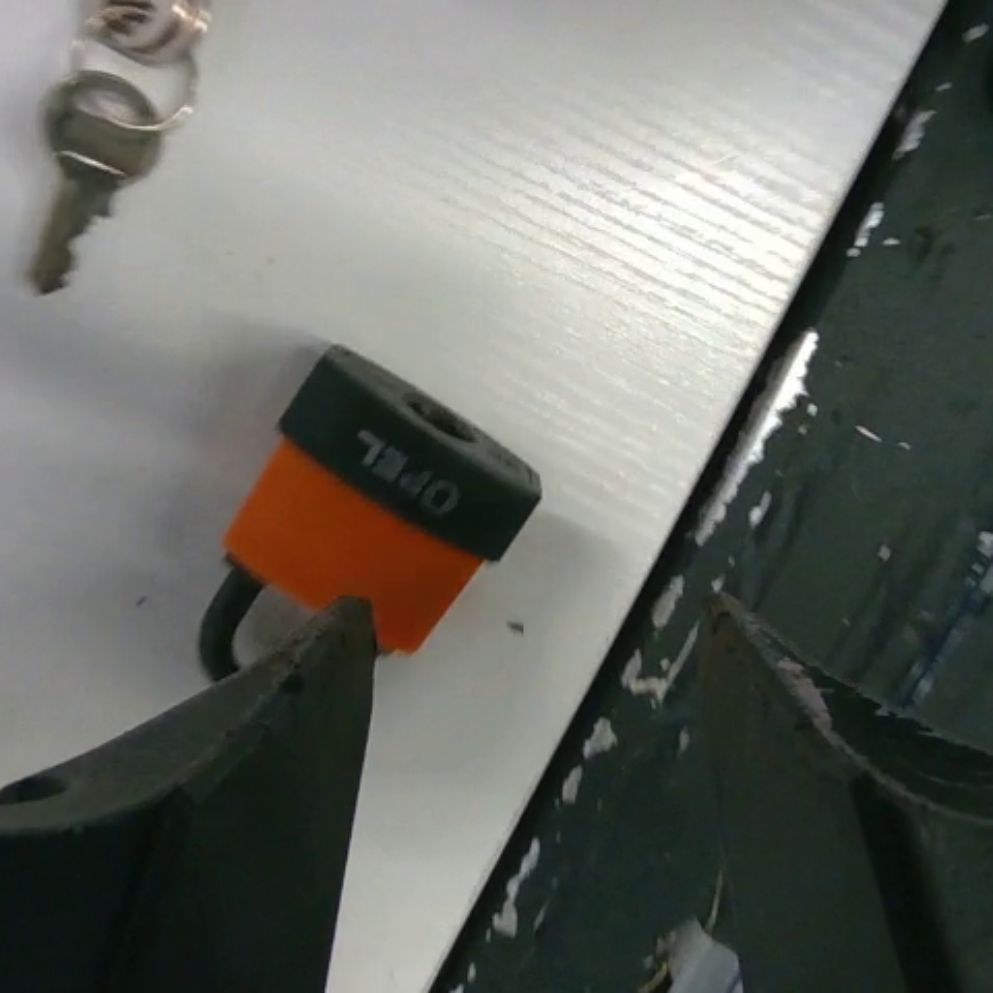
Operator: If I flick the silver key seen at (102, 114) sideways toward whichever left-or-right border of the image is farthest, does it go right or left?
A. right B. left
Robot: A
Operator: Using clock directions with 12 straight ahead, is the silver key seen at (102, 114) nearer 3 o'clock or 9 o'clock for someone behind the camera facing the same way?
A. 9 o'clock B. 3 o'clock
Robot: A
